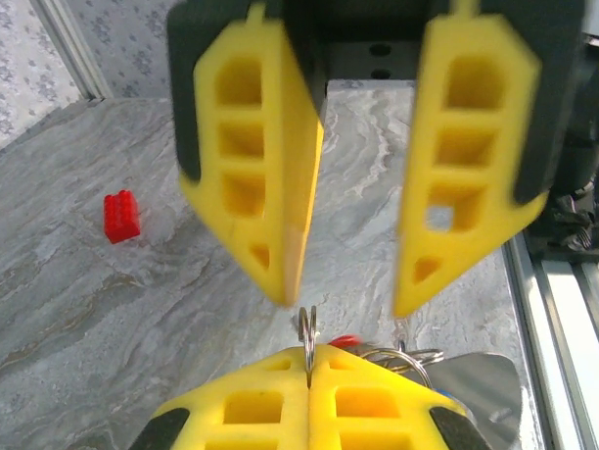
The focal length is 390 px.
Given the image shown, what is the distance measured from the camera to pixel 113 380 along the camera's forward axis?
29.8cm

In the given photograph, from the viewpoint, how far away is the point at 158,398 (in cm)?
28.3

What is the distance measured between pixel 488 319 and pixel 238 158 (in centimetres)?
27.2

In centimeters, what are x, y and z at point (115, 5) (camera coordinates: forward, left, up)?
(67.4, 32.5, 38.9)

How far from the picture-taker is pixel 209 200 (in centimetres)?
8.6

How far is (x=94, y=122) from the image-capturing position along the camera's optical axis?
0.646 meters

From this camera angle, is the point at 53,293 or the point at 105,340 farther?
the point at 53,293

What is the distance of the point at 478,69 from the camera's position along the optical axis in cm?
7.2

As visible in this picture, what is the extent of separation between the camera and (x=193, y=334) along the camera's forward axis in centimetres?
31.9

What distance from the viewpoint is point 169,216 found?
0.435 m

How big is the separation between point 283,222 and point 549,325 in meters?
0.284

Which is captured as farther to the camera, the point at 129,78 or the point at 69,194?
the point at 129,78

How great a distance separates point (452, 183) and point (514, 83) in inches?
0.81

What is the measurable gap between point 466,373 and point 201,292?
226 mm

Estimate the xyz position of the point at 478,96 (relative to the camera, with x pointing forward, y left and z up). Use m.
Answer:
(0.078, -0.037, 0.026)

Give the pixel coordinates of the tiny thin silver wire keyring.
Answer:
[308, 326]

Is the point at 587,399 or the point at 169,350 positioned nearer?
the point at 587,399

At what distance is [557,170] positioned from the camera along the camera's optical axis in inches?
13.41
